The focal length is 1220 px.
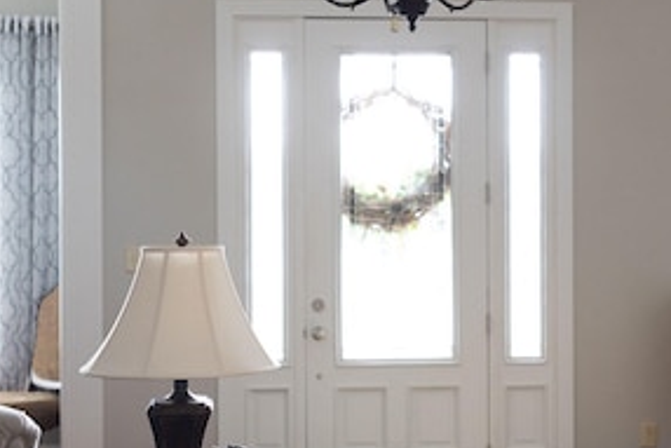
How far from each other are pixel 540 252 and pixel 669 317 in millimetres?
696

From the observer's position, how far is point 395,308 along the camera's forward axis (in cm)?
581

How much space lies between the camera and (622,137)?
19.3ft

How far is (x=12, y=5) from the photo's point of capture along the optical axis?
662 centimetres

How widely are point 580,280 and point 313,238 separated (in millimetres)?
1289

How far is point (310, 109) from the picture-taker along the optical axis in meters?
5.80

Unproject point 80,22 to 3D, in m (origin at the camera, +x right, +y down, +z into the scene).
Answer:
(-1.16, -0.92, 5.63)

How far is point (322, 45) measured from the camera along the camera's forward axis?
5808 millimetres

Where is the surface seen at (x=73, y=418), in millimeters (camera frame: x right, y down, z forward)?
(-1207, 897, 5563)

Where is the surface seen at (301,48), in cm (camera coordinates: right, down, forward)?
(-16, -82, 580)

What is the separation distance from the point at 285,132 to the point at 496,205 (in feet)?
3.47

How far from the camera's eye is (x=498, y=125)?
587 cm

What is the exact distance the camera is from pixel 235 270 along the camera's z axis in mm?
5692

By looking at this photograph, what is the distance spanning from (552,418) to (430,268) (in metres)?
0.93

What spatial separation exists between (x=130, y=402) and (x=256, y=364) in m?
3.42

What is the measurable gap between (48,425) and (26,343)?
1.67 ft

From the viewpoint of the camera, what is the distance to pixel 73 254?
5.56 meters

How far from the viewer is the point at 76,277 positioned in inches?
219
